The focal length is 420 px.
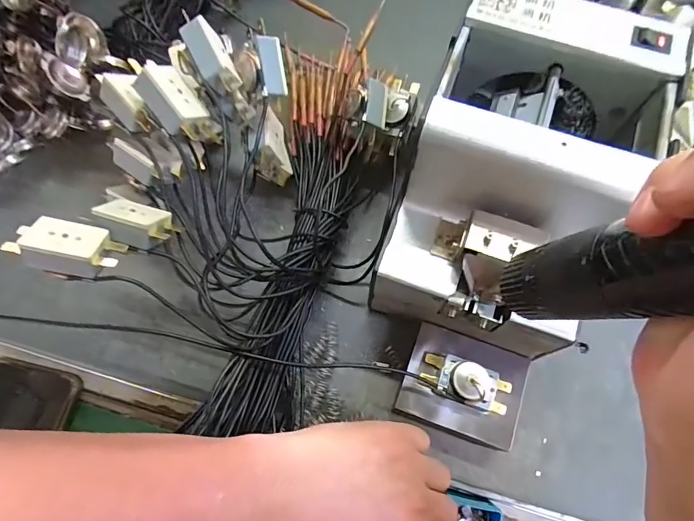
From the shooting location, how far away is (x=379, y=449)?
0.239 metres

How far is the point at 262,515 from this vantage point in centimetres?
20.1

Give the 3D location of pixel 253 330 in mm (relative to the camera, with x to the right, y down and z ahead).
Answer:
(-63, 48, 284)

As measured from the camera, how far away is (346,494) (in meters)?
0.216

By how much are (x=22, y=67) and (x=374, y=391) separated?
1.205 feet

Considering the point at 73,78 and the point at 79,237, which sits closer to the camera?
the point at 79,237

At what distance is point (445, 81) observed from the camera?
23.7 centimetres

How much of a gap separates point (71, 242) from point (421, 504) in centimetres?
24.6

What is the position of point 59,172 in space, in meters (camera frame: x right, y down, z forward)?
(-0.258, -0.078, 0.384)

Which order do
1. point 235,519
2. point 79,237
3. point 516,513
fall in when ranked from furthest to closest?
point 516,513, point 79,237, point 235,519

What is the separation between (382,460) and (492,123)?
192 millimetres

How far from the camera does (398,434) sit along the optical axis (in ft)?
0.829

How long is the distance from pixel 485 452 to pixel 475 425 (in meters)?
0.029

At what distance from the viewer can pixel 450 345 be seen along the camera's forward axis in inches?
11.72

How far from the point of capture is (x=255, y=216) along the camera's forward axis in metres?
0.367

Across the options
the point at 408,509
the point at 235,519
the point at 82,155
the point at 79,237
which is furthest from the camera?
the point at 82,155

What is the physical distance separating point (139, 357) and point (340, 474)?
7.57 inches

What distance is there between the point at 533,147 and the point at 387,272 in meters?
0.104

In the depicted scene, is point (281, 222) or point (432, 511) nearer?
point (432, 511)

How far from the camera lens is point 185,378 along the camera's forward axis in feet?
1.043

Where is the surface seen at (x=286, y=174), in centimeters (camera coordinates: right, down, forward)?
(-5.0, -7.0, 35.2)

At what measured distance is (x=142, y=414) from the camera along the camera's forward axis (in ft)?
1.086

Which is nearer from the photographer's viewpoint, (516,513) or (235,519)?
(235,519)
